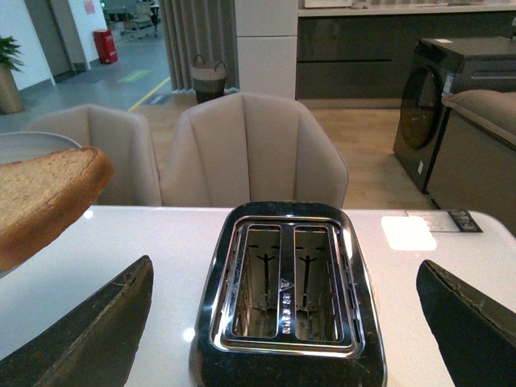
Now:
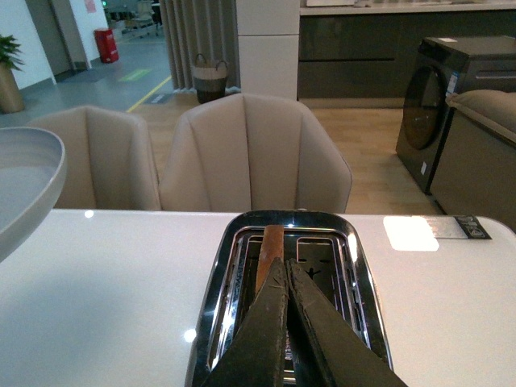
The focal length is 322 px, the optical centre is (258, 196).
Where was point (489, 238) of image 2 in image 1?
[481, 231]
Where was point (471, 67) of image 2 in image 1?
[466, 67]
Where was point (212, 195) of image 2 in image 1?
[212, 192]
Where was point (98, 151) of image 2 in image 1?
[100, 149]
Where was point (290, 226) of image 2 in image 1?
[288, 215]
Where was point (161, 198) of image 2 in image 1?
[162, 194]
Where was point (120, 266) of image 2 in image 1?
[123, 259]
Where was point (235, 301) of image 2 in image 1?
[236, 282]
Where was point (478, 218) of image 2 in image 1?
[470, 212]
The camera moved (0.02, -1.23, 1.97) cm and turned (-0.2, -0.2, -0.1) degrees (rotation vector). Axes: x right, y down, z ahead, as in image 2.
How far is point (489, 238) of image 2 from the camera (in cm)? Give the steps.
Match in image 1: (481, 231)
Lens distortion: small
Without the rotation = (481, 231) rotated by (0.2, 0.2, 0.1) degrees = (483, 230)
Disparity in y = 230 - 238 = -8 px, too small to triangulate
Estimated depth: about 63.5 cm
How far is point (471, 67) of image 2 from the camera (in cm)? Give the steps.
Match in image 1: (466, 67)
Lens distortion: small
Without the rotation = (466, 67) rotated by (0.2, 0.2, 0.1) degrees = (468, 66)
Disparity in x = 468 - 471 = -3 px, too small to triangulate
Estimated depth: about 167.9 cm
